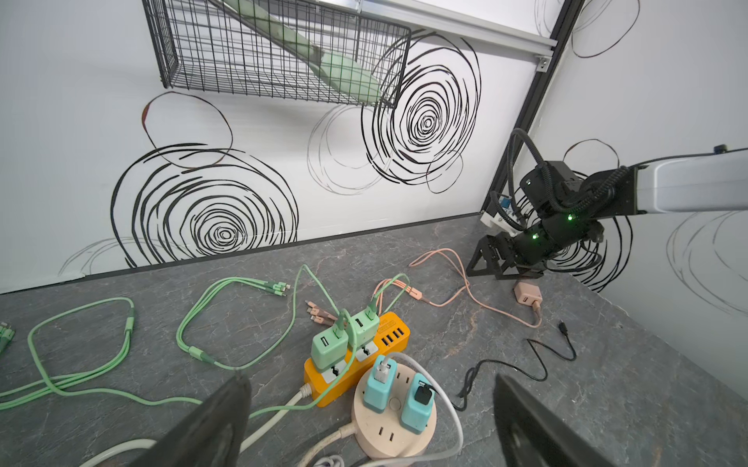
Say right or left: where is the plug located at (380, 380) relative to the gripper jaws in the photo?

right

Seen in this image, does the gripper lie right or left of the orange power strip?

left

